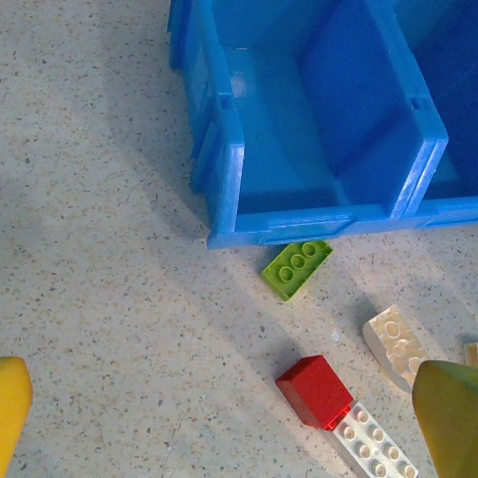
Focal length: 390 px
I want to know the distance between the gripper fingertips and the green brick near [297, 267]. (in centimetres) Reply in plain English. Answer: Around 23.7 cm, I'd say.
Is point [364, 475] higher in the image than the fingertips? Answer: No.
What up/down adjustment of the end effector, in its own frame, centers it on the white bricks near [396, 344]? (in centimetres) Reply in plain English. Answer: The gripper should go 14.0 cm down.
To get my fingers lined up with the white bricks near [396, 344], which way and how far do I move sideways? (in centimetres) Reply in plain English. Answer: Best guess: 14.0 cm right.
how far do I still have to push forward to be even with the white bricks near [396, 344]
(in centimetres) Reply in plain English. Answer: About 16.9 cm, forward only.
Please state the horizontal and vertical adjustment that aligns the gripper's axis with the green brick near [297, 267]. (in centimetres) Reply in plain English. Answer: Shift 6.3 cm right and 9.4 cm down.
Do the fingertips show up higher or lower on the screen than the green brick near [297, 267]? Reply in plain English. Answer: The fingertips are lower in the picture.
